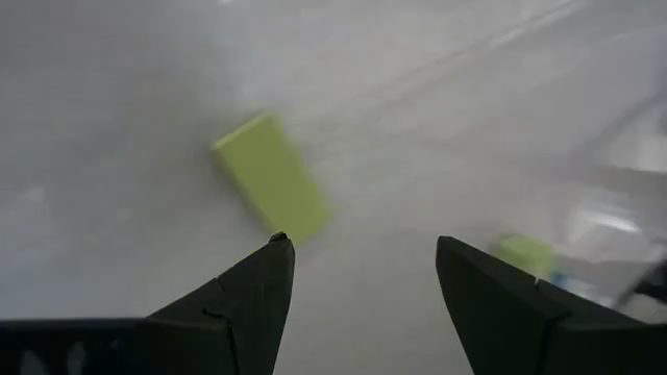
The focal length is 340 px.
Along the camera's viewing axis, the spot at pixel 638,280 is 411 mm out.
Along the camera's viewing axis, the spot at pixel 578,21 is 245 mm out.
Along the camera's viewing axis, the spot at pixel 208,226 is 157 mm out.
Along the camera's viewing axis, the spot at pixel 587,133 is 287 mm out.
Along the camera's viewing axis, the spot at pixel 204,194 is 152 mm out.
